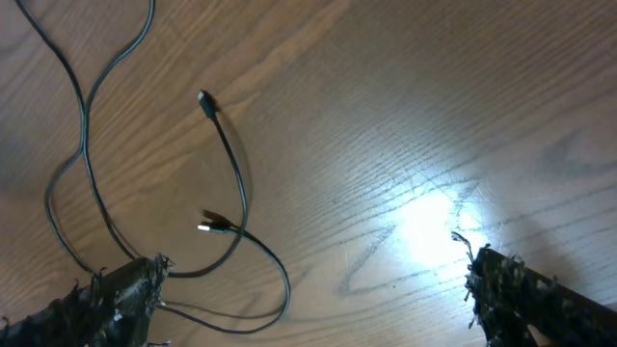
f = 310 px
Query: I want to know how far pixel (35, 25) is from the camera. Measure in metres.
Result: ~0.335m.
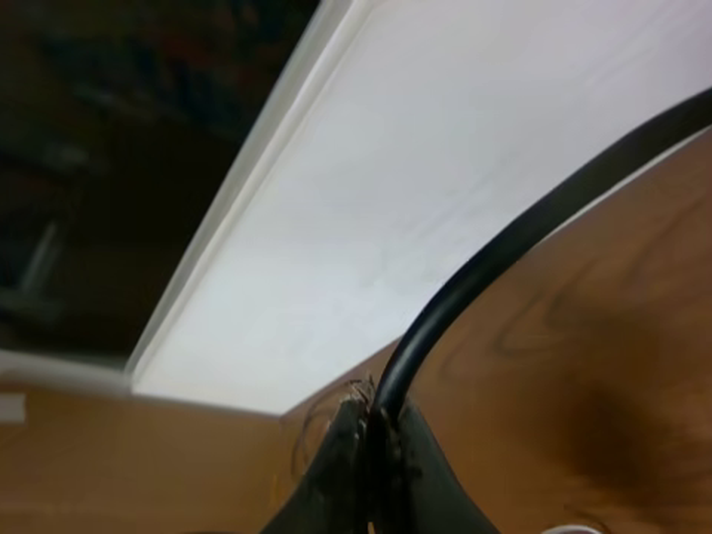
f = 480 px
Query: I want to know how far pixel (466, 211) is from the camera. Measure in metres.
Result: ~0.573m.
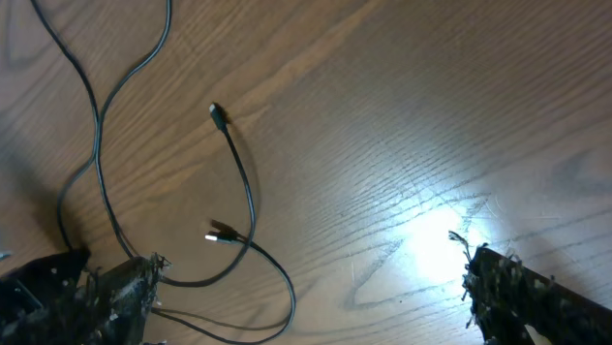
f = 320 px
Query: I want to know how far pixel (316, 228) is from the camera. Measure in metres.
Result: ~0.332m.
